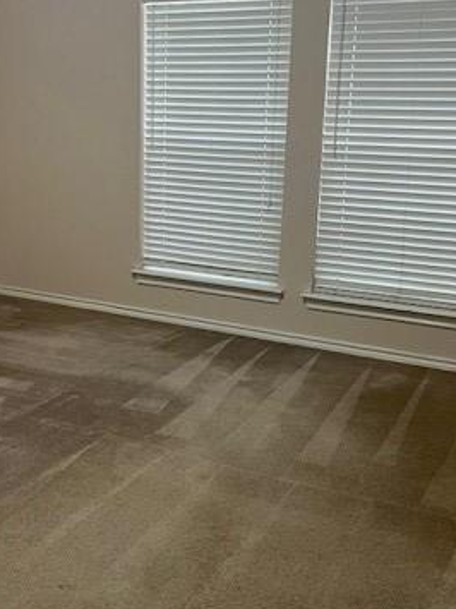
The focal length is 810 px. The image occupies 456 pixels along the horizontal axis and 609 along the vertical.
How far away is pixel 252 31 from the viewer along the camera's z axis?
4.43 metres

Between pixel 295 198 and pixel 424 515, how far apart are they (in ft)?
6.91

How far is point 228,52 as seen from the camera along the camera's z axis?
450 centimetres

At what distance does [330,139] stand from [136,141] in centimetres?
119

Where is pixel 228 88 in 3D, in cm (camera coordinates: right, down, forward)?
(0, -121, 456)

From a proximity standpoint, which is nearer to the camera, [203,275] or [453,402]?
[453,402]

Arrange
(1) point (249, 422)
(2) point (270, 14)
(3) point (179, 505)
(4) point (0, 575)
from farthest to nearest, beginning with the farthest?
1. (2) point (270, 14)
2. (1) point (249, 422)
3. (3) point (179, 505)
4. (4) point (0, 575)

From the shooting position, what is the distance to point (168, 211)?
16.0 ft

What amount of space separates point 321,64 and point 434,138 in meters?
0.70

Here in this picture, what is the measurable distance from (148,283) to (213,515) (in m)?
2.42

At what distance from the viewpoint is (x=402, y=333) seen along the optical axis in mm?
4390

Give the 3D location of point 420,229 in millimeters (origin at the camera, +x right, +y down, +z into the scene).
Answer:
(978, -385, 4244)

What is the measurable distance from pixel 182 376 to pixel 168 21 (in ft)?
6.74

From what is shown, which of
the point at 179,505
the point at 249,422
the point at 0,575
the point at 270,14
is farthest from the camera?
the point at 270,14

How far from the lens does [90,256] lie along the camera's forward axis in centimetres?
514

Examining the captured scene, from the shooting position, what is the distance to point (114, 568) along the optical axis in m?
2.41

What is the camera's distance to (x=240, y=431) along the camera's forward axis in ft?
11.3

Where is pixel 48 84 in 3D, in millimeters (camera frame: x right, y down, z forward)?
(-1121, -1374, 4999)

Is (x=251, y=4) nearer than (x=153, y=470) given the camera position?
No

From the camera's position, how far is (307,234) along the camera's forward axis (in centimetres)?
449

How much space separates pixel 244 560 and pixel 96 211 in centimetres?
302

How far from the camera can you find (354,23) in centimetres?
418
